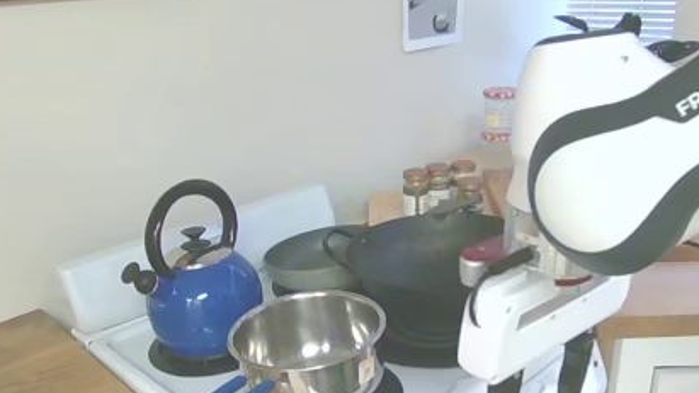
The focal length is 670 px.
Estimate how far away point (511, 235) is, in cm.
53.4
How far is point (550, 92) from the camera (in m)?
0.473
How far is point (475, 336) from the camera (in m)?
0.511
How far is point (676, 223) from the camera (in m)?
0.357
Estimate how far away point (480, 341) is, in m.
0.508
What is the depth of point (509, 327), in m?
0.508
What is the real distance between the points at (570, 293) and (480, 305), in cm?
10.3
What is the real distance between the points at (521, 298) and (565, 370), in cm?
16.0
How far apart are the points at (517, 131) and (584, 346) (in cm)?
22.3
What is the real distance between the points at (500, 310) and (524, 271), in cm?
4.8
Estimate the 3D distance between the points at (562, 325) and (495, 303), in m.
0.096
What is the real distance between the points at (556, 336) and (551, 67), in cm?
22.1
